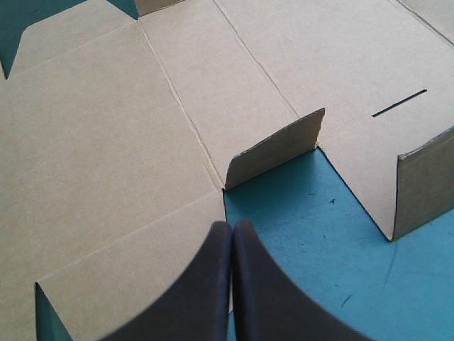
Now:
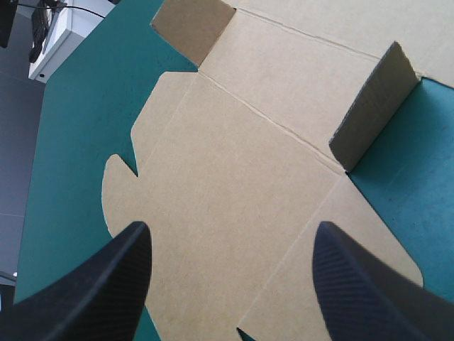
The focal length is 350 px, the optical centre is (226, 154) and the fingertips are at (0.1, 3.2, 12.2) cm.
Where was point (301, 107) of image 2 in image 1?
[216, 114]
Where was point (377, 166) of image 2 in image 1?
[248, 197]
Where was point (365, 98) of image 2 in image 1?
[277, 138]
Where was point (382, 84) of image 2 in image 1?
[294, 134]
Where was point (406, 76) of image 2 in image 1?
[311, 139]
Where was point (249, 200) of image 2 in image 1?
[121, 168]
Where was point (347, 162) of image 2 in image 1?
[230, 181]
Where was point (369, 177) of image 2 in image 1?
[238, 202]
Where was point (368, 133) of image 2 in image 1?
[259, 167]
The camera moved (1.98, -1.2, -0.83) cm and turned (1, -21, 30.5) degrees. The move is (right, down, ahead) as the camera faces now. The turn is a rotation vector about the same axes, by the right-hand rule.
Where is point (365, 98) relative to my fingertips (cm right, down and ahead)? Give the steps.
Same point in image 1: (277, 138)
Lens distortion: small
Corrected for the turn = (277, 138) rotated by (-1, 21, -30.5) degrees = (399, 79)
Shift in x = 399 - 365 = 34 px
Pixels from centre = 399 - 226 = 173 px
Depth = (focal length × move right - pixels from centre × move ahead) / shift = (350 × 1.98 - 173 × (-0.83)) / 34 = (693 - (-143.59)) / 34 = 836.59 / 34 = 24.6 cm
Right of the camera = (x - centre x) × depth / focal length = (365 - 226) × 24.6 / 350 = 9.8 cm
Down from the camera = (y - centre y) × depth / focal length = (98 - 154) × 24.6 / 350 = -3.9 cm
Offset = (right, down, depth) - fingertips = (9.8, -3.9, 24.6) - (0.1, 3.2, 12.2) = (9.7, -7.1, 12.4) cm
Between the fingers? no
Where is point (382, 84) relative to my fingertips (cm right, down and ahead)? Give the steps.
Same point in image 1: (294, 134)
Lens distortion: small
Corrected for the turn = (294, 134) rotated by (-1, 21, -30.5) degrees = (415, 64)
Shift in x = 415 - 382 = 33 px
Pixels from centre = 415 - 226 = 189 px
Depth = (focal length × move right - pixels from centre × move ahead) / shift = (350 × 1.98 - 189 × (-0.83)) / 33 = (693 - (-156.87)) / 33 = 849.87 / 33 = 25.8 cm
Right of the camera = (x - centre x) × depth / focal length = (382 - 226) × 25.8 / 350 = 11.5 cm
Down from the camera = (y - centre y) × depth / focal length = (84 - 154) × 25.8 / 350 = -5.2 cm
Offset = (right, down, depth) - fingertips = (11.5, -5.2, 25.8) - (0.1, 3.2, 12.2) = (11.4, -8.4, 13.6) cm
Between the fingers? no
